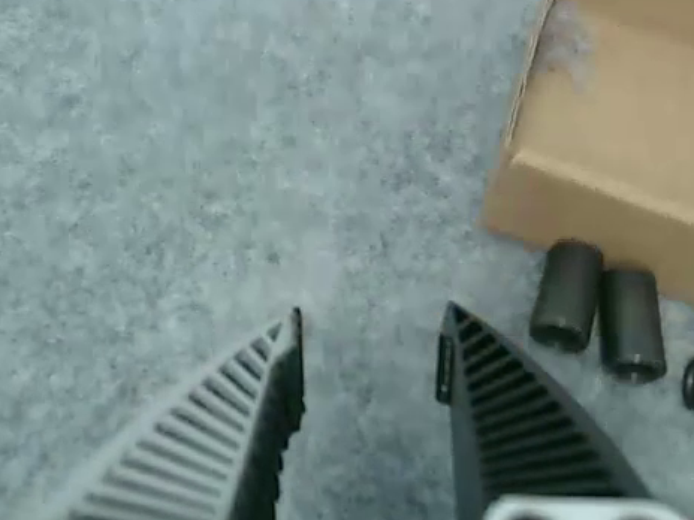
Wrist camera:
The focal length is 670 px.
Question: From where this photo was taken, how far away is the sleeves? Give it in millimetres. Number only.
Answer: 202

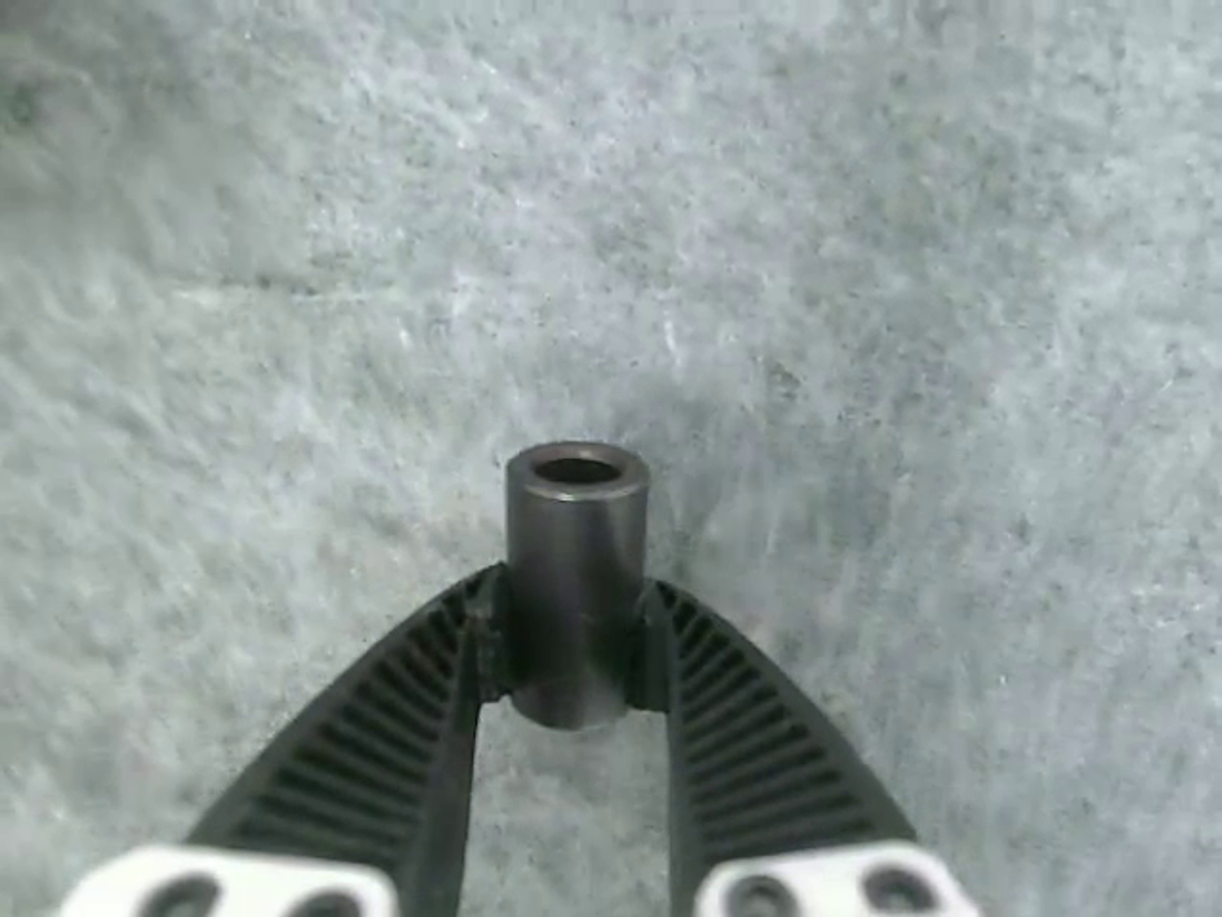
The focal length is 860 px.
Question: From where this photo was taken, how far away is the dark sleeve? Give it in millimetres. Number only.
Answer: 114

